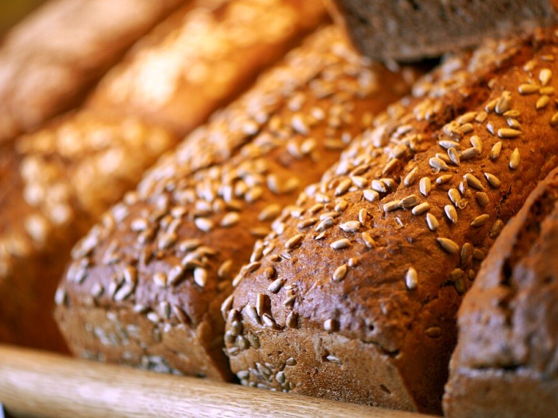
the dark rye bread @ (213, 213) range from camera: 448 millimetres
